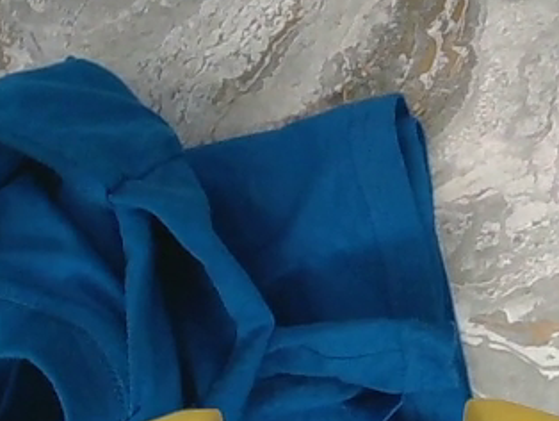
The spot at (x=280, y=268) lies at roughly 10.1 inches from the camera.
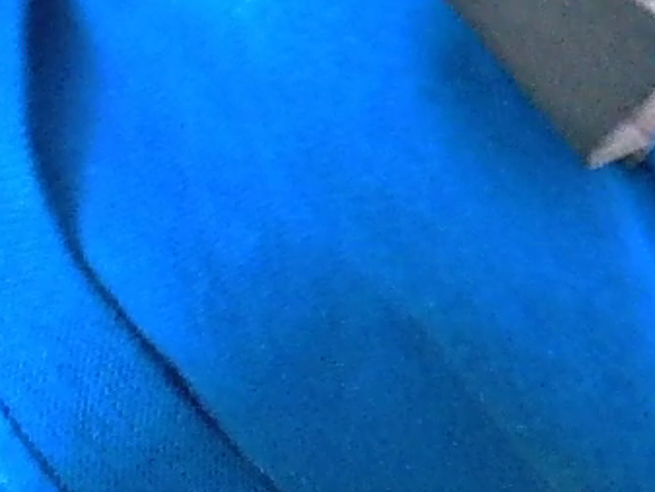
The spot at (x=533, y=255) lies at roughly 2.7 inches from the camera.
